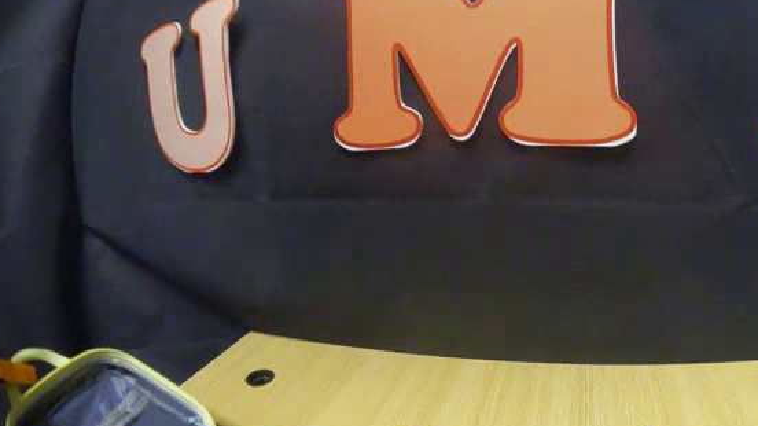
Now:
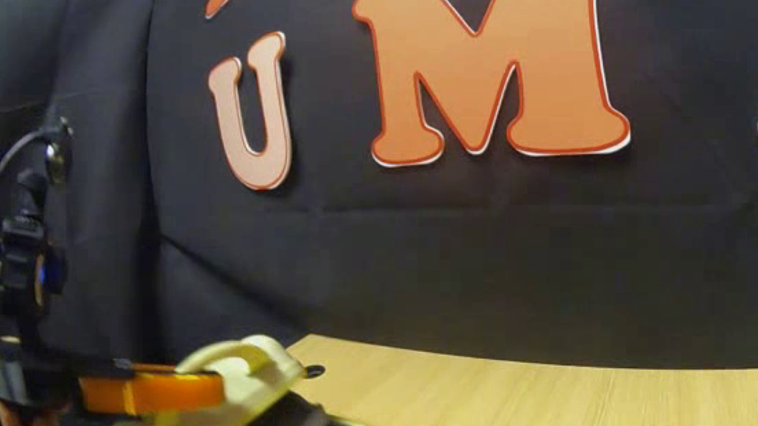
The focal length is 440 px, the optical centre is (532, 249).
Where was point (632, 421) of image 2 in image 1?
[616, 418]
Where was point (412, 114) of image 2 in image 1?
[387, 91]
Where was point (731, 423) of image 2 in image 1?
[716, 419]
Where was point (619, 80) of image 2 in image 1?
[631, 69]
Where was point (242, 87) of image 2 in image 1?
[181, 55]
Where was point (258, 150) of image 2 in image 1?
[195, 127]
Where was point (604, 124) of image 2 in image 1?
[610, 115]
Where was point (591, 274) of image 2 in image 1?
[575, 271]
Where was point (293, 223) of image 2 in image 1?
[233, 211]
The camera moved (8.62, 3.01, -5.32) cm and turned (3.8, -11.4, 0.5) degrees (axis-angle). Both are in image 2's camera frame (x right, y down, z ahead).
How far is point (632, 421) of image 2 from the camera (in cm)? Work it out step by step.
Match in image 1: (616, 418)
Lens distortion: too large to triangulate
Depth by eye ~ 53.1 cm
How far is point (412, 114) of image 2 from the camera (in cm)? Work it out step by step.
Match in image 1: (387, 91)
Lens distortion: too large to triangulate
Depth by eye ~ 55.1 cm
